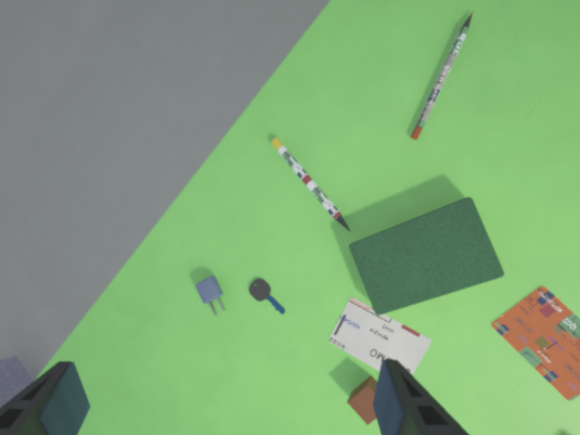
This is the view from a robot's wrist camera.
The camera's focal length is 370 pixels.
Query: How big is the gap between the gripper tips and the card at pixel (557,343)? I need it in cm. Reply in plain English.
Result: That's about 33.7 centimetres.
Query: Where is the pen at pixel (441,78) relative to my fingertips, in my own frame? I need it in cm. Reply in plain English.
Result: Approximately 16.6 centimetres to the right, 4.5 centimetres up and 29.9 centimetres forward.
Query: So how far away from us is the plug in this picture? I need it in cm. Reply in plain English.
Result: Close to 42.6 centimetres.
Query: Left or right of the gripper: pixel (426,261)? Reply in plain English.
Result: Right, that's it.
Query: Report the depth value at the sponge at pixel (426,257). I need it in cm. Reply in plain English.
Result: It's roughly 32.8 centimetres from the lens.
